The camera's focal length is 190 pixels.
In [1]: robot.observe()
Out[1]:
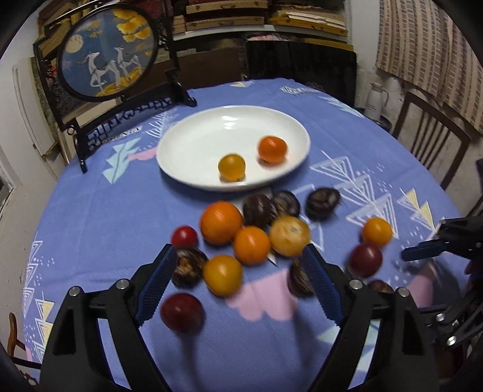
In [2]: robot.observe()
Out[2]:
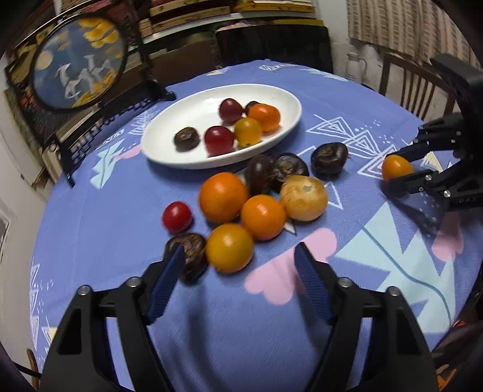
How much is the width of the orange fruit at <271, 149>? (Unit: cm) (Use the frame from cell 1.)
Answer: The orange fruit at <271, 149> is approximately 4.2 centimetres in width.
